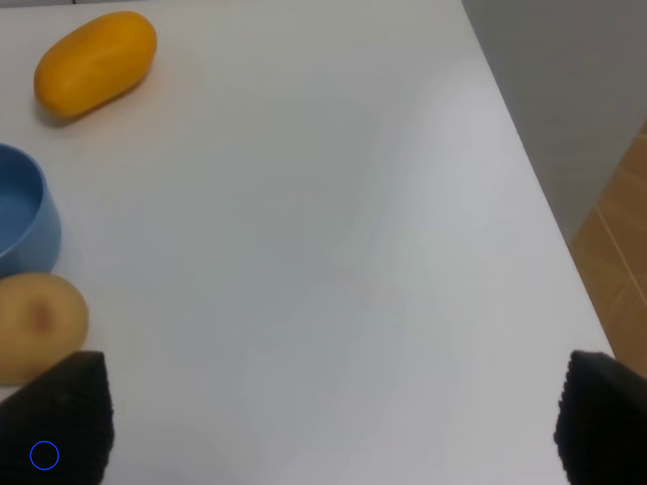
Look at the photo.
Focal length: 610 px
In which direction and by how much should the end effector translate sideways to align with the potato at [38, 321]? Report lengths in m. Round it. left 0.16 metres
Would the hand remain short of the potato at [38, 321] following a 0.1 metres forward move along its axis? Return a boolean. true
